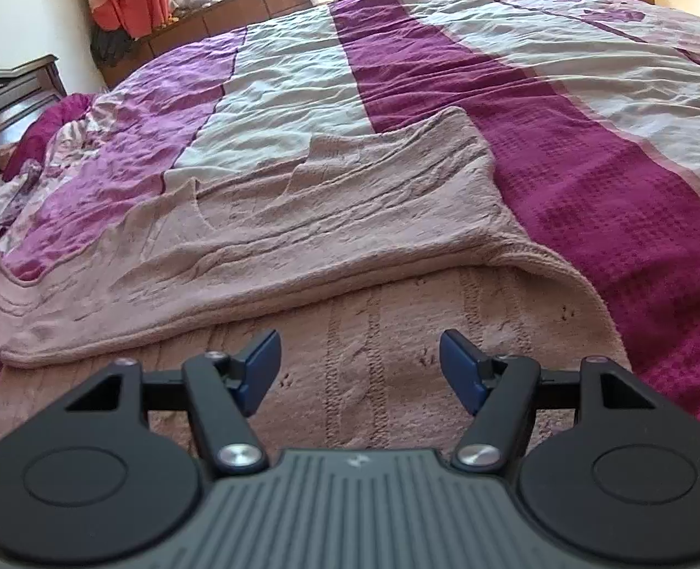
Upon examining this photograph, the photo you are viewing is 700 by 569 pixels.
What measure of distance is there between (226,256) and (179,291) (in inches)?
1.75

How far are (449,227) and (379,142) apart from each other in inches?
6.88

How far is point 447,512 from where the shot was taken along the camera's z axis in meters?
0.047

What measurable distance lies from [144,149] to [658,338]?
82.8 cm

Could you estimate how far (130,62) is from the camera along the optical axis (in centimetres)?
203.2

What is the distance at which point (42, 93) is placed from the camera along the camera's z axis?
1.470m

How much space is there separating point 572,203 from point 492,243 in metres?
0.068

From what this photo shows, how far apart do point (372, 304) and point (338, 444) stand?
7.7cm

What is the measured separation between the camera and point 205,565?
0.124 feet

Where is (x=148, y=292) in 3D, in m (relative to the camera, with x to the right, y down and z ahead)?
(-0.160, 0.010, 0.298)

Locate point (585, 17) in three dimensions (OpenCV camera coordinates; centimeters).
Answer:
(39.2, -42.9, 48.4)

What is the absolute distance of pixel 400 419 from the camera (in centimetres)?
16.5

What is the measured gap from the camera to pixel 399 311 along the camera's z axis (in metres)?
0.202

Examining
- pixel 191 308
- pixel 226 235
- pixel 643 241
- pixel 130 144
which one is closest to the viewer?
pixel 643 241

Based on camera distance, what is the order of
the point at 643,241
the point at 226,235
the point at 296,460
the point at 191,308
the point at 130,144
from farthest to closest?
the point at 130,144
the point at 226,235
the point at 191,308
the point at 643,241
the point at 296,460

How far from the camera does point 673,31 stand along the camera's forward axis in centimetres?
35.6

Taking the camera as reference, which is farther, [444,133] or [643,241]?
[444,133]

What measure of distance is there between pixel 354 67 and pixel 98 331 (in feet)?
1.752

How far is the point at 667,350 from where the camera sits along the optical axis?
14.2 cm

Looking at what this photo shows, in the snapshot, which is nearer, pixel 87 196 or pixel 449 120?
pixel 449 120

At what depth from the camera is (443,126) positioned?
0.309 m

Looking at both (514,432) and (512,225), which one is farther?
(512,225)

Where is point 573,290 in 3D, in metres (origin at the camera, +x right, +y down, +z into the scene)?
(0.098, 0.005, 0.162)
